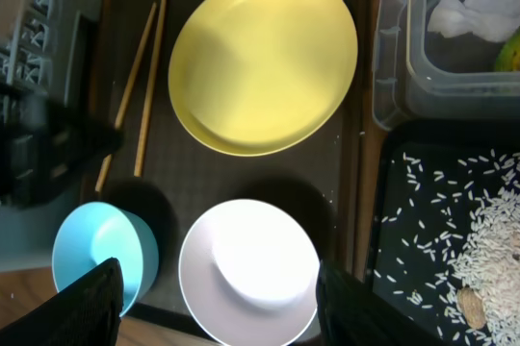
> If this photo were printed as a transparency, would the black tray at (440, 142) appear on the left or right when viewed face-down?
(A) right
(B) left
(B) left
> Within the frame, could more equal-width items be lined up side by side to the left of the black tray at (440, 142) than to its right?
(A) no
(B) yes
(B) yes
